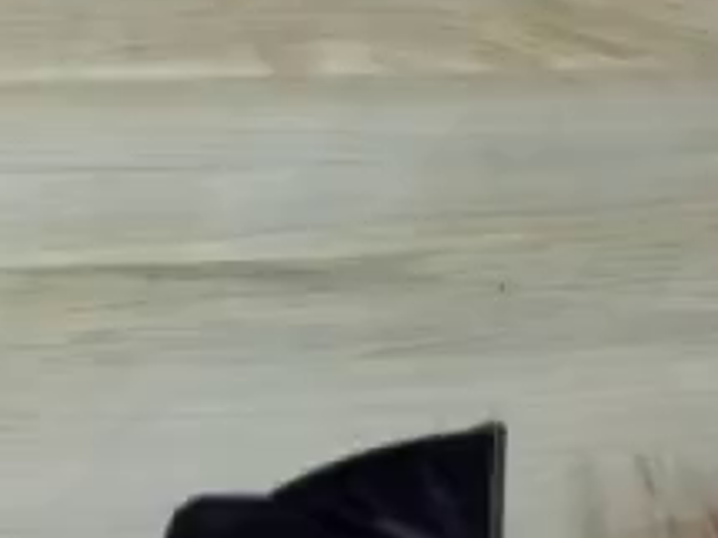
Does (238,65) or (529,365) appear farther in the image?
(238,65)

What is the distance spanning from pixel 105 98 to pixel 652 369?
0.278m

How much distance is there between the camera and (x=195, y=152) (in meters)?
0.568

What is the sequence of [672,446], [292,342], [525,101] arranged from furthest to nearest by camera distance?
[525,101] → [292,342] → [672,446]

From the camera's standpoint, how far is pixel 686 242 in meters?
0.529

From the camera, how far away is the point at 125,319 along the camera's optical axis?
1.761ft

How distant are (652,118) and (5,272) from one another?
29.6 centimetres

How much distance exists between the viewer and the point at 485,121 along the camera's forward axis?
563 mm

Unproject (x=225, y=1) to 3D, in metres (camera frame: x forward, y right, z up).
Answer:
(0.600, -0.061, 0.126)

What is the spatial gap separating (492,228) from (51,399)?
20.1cm

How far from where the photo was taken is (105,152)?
57.2 centimetres

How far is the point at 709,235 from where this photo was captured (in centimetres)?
53.0

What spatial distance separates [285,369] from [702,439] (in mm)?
179

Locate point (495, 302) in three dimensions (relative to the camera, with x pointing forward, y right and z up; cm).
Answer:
(52.6, 6.0, -1.5)

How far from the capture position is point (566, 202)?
54.2 cm

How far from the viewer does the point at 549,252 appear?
533mm

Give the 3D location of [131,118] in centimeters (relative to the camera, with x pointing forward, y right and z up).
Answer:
(57.7, -10.1, 6.7)

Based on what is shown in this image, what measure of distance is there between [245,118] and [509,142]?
121mm

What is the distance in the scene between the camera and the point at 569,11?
0.583 metres

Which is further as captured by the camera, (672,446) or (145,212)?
(145,212)

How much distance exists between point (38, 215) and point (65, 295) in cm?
4.1

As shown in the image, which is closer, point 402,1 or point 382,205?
point 382,205

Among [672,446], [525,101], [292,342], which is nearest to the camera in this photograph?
[672,446]
